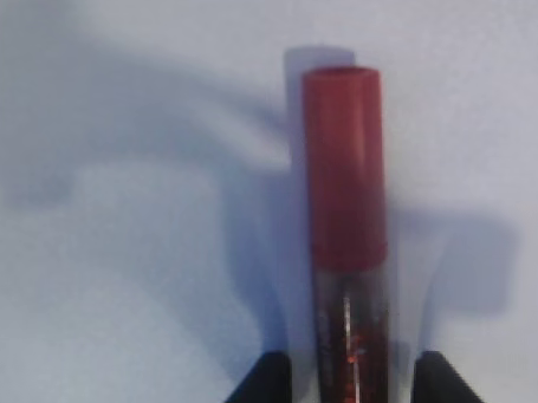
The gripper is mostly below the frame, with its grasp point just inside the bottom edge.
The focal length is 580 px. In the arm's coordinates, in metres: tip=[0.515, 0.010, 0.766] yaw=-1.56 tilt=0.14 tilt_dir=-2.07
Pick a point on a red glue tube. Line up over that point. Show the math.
Red glue tube: pixel (349, 319)
Spot straight below the gripper: (351, 393)
Error right in the image ≈ -0.002 m
Error up in the image ≈ 0.024 m
Image right, in the arm's axes = (cos(yaw), sin(yaw)) = (cos(-1.56), sin(-1.56)) = (0.011, -1.000)
Image up, in the arm's axes = (-sin(yaw), cos(yaw)) = (1.000, 0.011)
Move = error right × image right + error up × image up = -0.002 × (0.011, -1.000) + 0.024 × (1.000, 0.011) = (0.024, 0.002) m
Target = tip + move = (0.515, 0.010) + (0.024, 0.002) = (0.539, 0.012) m
Distance to move = √(0.024² + 0.002²) = 0.024 m
Lined up before moving (within 0.02 m)? 0.024 ≥ 0.02, so no
